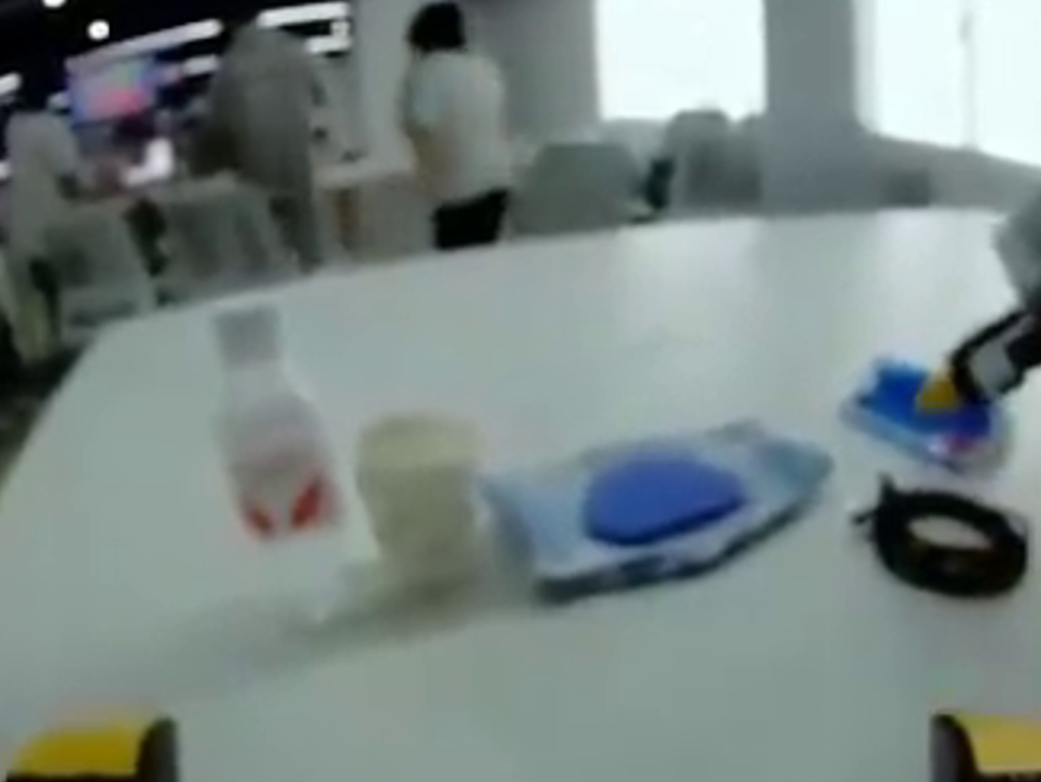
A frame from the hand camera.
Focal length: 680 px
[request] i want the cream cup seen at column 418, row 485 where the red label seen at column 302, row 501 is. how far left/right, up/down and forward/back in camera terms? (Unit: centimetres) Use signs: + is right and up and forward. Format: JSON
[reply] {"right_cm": -5.4, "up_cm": -0.7, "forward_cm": -2.0}
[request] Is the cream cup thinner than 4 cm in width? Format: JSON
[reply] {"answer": false}
